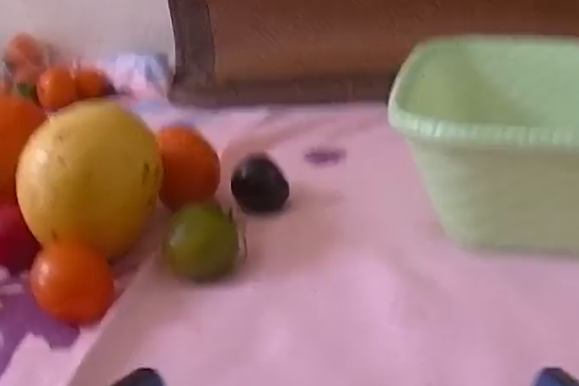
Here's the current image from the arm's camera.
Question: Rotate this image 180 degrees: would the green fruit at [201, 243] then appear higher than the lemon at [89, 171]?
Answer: yes

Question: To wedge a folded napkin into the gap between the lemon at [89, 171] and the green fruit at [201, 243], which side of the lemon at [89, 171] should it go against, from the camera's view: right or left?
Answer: right

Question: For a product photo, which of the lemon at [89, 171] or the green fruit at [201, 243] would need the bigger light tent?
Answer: the lemon

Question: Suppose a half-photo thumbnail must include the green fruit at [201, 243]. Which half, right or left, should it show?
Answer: left

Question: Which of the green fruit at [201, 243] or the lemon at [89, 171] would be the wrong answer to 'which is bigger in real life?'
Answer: the green fruit

